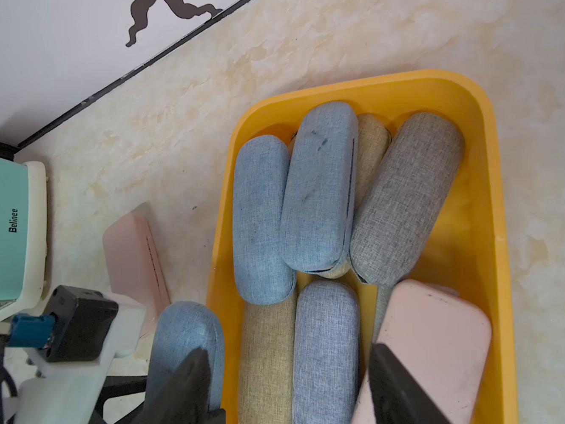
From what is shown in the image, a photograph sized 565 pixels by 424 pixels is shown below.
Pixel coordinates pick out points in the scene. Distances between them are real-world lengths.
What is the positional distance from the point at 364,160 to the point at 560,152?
175mm

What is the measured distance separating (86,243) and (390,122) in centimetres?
53.8

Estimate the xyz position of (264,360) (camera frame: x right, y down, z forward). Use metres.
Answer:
(-0.018, 0.141, 0.297)

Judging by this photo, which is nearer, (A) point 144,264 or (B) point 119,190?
(A) point 144,264

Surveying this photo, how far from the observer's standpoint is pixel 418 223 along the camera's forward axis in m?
0.239

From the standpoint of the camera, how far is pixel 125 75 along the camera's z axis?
23.91 inches

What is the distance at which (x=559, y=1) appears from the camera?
27.6 centimetres

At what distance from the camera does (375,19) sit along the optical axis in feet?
1.197

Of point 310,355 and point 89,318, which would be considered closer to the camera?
point 89,318

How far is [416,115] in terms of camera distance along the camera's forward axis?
0.274 metres

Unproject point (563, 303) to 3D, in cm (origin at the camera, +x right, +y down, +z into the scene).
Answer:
(23.5, 7.1, 23.4)

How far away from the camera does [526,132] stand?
0.267 m

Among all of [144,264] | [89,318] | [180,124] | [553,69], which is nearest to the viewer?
[89,318]

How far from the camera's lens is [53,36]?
0.514 metres

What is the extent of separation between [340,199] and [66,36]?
59.1cm

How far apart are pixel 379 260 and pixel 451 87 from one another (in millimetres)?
154

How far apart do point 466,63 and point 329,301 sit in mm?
282

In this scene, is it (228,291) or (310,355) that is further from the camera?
(228,291)

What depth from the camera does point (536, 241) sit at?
0.249 m

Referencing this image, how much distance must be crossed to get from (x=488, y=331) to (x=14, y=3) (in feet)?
2.428

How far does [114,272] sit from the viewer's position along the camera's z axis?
0.431 meters

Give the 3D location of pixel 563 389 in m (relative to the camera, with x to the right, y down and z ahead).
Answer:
(0.224, 0.131, 0.225)

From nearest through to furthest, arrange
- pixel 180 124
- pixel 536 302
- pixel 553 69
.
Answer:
pixel 536 302 → pixel 553 69 → pixel 180 124
